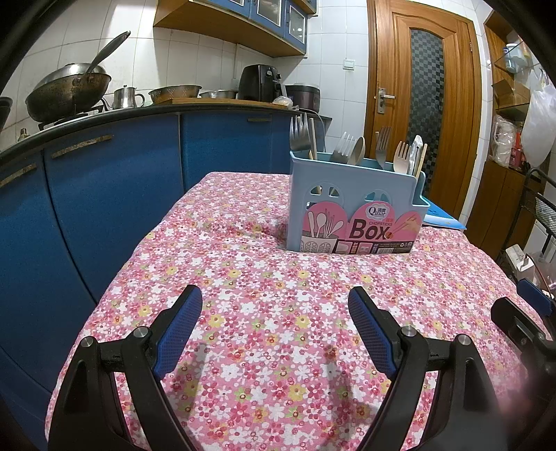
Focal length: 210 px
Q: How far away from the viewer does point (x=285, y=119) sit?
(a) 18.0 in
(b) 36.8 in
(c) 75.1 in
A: b
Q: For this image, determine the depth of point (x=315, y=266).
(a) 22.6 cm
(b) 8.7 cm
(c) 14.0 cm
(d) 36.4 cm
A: a
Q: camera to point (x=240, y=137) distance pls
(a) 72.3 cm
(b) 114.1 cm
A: a
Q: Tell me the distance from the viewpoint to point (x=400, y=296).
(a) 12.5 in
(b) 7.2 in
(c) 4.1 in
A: b
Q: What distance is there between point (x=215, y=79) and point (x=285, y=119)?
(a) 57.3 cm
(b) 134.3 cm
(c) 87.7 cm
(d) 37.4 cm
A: a
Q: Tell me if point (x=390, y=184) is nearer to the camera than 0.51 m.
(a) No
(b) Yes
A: b
